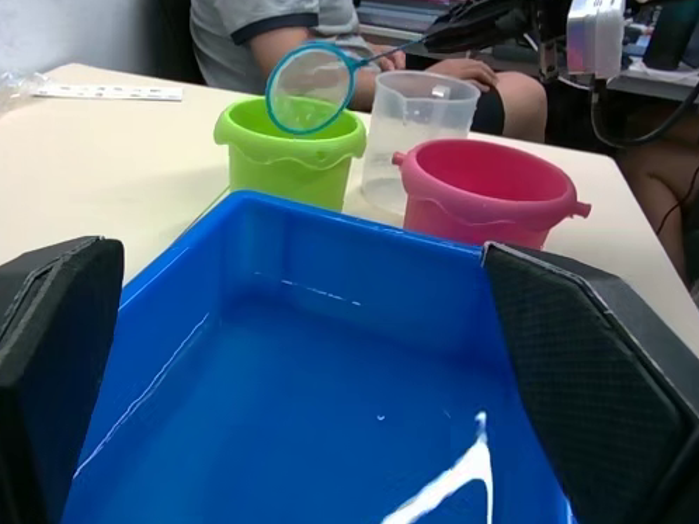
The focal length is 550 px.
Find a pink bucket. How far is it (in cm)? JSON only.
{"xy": [494, 177], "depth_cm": 43.1}
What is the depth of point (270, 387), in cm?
29.2
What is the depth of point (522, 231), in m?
0.340
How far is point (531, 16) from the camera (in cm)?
36.1
